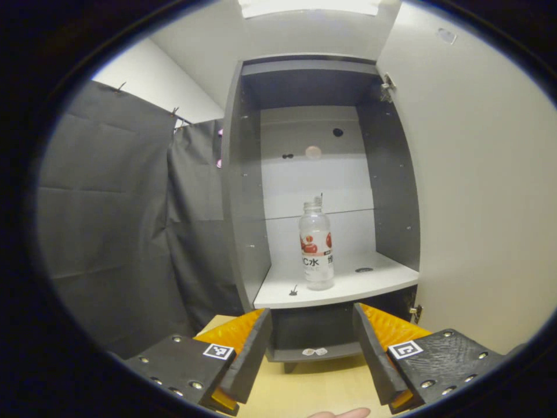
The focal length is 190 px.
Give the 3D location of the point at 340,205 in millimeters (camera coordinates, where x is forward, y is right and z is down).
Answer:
(626, 219, -16)

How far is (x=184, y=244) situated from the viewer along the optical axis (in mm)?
944

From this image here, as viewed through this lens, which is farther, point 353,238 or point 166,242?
point 166,242

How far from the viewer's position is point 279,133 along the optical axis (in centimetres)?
63.8

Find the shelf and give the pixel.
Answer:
(339, 286)

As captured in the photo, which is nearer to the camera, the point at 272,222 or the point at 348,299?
the point at 348,299

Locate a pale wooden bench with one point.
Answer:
(313, 383)

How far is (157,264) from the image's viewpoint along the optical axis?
0.83 meters

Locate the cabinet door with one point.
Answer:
(487, 191)

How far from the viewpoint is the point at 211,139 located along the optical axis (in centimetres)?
118.9

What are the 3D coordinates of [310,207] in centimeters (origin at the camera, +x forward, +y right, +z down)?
(37.3, 6.5, -0.3)

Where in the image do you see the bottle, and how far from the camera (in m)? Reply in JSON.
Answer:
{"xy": [316, 247], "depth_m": 0.356}

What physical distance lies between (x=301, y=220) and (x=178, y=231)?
85.4 centimetres

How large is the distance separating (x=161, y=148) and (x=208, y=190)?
0.52 metres

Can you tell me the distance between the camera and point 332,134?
24.84 inches

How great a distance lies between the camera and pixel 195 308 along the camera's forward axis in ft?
3.04

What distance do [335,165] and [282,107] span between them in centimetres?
34.1

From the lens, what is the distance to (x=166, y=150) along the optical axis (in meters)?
1.07

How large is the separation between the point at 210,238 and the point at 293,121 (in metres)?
0.76

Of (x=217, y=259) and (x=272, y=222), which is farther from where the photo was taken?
(x=217, y=259)

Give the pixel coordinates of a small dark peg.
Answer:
(293, 291)

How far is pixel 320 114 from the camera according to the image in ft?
2.07
